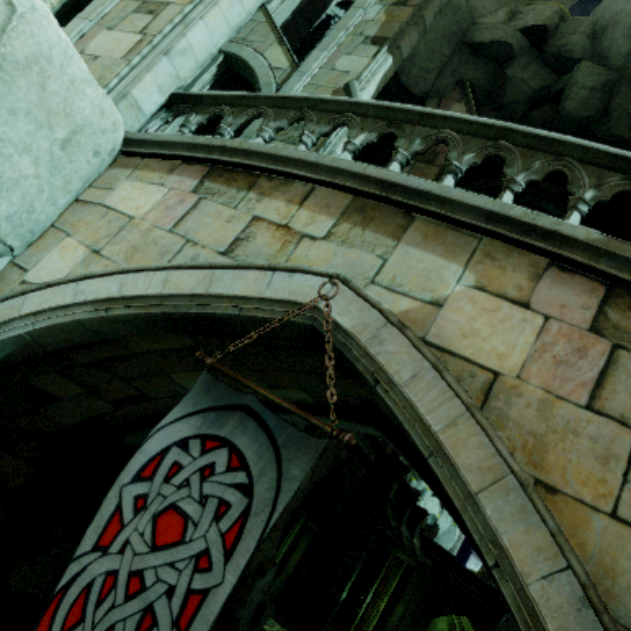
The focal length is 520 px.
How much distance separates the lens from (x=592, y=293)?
4364mm

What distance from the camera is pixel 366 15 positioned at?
14181 mm

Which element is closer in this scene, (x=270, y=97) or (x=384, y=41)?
(x=270, y=97)

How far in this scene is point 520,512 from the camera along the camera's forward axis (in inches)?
142

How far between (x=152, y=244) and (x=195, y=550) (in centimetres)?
366

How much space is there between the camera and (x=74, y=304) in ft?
20.2

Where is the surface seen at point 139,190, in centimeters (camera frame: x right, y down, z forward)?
(-235, -169, 706)

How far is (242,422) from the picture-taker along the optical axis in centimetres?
472

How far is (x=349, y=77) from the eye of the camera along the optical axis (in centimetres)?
1302

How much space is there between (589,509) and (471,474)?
0.81 metres

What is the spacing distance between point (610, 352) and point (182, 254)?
4.54 meters

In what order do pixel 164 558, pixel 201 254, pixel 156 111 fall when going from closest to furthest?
1. pixel 164 558
2. pixel 201 254
3. pixel 156 111

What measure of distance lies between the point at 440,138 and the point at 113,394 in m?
6.02

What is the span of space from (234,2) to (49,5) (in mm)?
5560

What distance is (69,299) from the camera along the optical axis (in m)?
6.19

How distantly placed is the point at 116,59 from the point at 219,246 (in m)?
4.12

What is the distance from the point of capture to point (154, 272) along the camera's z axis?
19.6ft

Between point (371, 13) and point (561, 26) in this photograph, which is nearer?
point (371, 13)

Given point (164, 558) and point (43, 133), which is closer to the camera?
point (164, 558)

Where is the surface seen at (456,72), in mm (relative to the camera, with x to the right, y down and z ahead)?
(5552, -9523, 20186)

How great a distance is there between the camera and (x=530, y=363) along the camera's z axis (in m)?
4.23

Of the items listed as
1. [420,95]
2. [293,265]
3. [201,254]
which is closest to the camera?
[293,265]

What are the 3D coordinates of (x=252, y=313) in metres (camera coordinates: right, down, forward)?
(-0.64, -0.03, 5.40)
